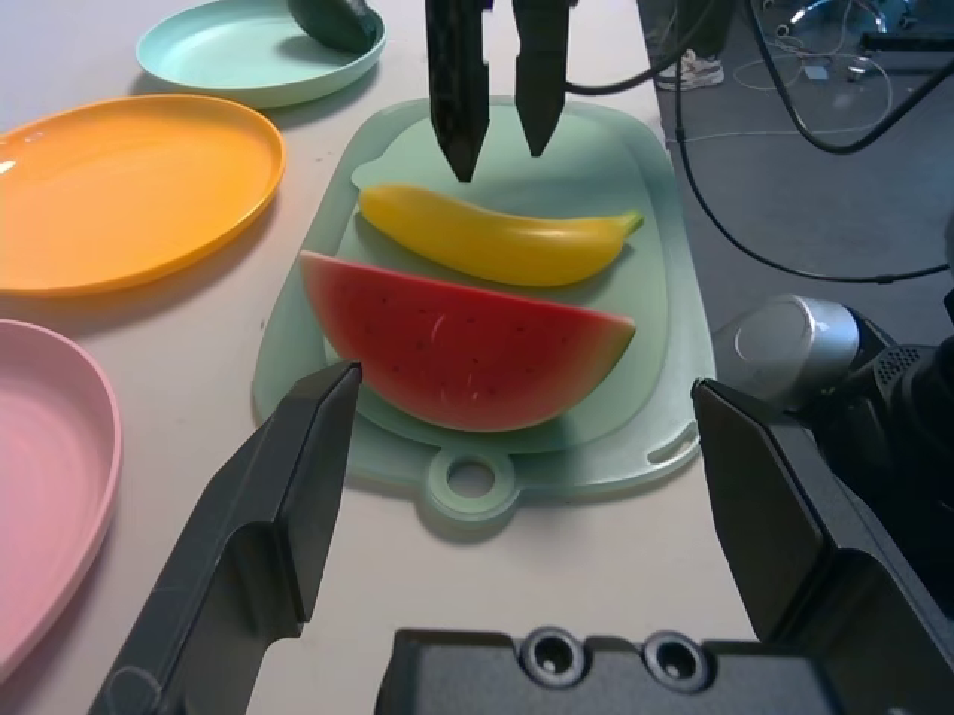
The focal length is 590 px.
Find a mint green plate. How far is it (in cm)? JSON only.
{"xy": [240, 51], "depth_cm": 49.9}
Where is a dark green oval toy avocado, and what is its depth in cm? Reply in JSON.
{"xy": [339, 23], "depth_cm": 49.1}
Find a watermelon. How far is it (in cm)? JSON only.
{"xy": [468, 358], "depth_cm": 21.1}
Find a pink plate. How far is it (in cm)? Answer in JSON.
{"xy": [61, 438], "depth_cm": 24.8}
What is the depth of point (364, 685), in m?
0.186
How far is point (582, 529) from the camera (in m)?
0.216
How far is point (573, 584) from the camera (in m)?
0.204
